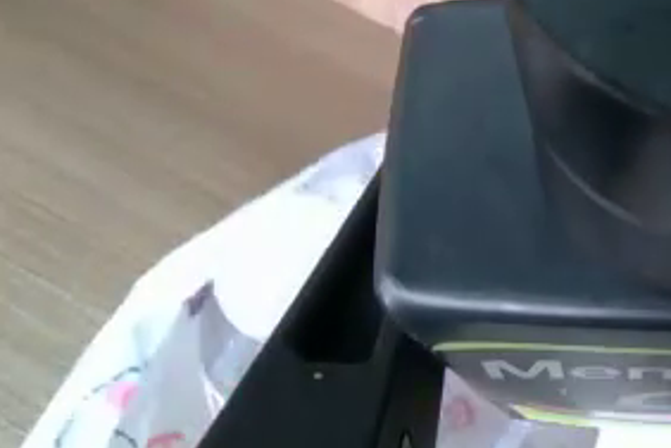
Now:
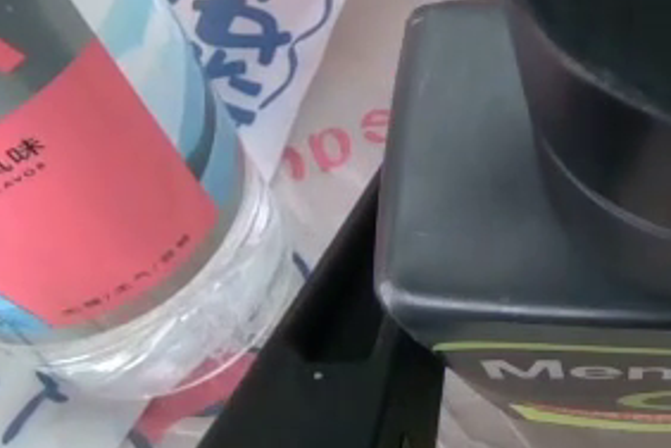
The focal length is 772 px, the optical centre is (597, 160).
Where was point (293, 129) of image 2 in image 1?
hidden
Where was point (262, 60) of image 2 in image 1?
hidden
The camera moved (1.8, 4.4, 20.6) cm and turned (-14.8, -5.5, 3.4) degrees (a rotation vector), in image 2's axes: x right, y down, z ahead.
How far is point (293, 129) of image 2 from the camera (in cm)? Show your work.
Match in image 1: hidden, so can't triangulate
Depth ≈ 19.3 cm
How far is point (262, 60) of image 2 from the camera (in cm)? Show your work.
Match in image 1: hidden, so can't triangulate
Depth ≈ 19.3 cm
